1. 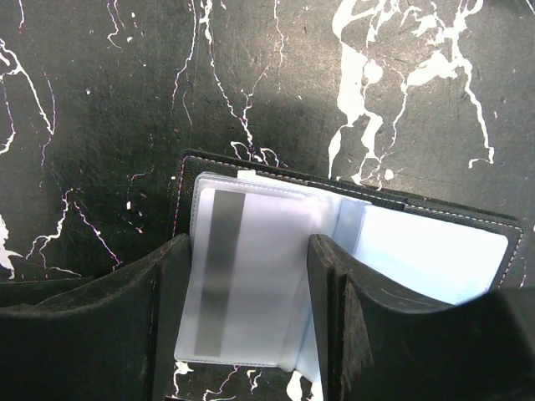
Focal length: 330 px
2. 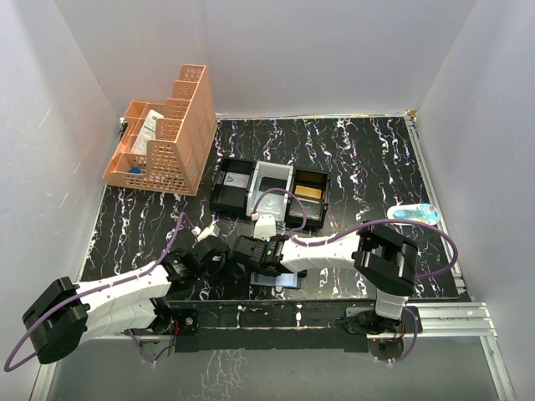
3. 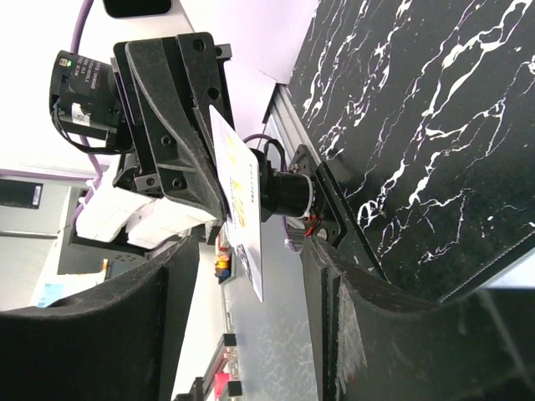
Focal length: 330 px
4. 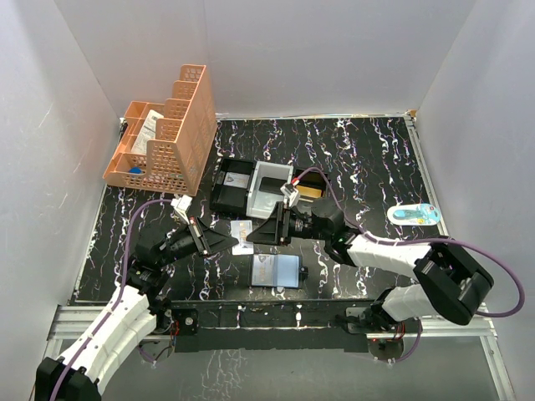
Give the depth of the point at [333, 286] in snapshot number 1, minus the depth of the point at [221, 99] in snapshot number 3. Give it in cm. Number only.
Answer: -9.9
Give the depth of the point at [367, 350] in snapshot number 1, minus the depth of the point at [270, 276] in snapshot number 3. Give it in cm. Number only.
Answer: -54.2
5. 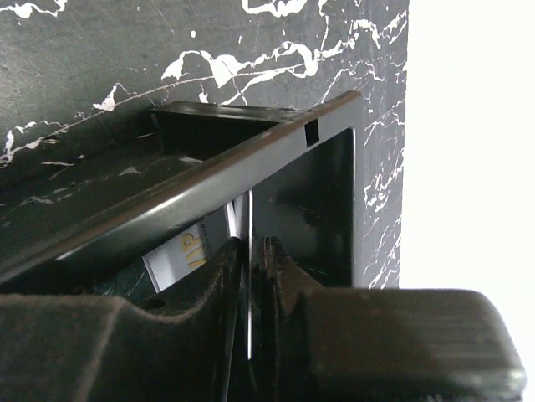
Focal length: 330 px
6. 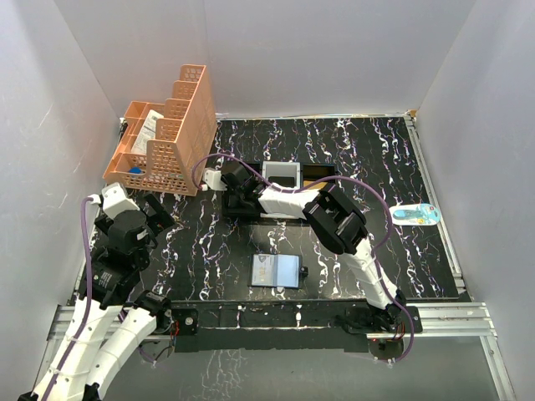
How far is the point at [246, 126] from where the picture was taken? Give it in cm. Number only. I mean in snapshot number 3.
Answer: 73.6
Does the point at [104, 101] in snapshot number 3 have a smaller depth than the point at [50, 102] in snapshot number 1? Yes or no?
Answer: No.
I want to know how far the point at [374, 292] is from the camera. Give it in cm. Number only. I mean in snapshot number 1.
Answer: 8.1
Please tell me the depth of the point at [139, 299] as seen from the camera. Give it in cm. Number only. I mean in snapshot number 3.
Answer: 7.6
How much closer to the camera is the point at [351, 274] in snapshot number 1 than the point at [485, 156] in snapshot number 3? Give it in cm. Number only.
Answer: 14.6
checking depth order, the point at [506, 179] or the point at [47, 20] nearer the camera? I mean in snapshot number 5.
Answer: point at [47, 20]
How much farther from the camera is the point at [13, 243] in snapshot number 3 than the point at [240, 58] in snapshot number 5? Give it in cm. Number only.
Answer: 254.9
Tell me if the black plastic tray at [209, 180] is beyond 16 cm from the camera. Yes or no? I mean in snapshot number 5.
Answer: No.
